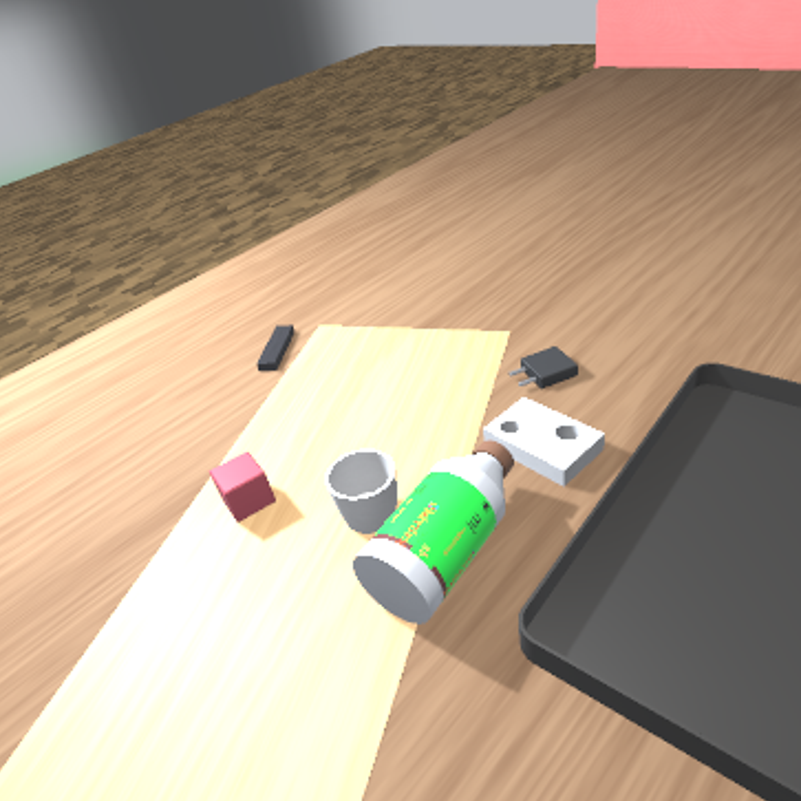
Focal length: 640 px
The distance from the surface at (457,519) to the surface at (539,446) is 0.127 m.
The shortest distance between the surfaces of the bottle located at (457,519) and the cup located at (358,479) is 0.017 m.
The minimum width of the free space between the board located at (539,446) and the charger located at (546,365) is 0.030 m.
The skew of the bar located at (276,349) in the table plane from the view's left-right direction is 83°.
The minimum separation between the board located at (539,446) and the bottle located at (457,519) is 0.027 m.
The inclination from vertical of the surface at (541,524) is 90°.
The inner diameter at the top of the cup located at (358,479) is 0.048 m.
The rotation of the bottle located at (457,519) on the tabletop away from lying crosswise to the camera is 55°.
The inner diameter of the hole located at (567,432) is 0.020 m.
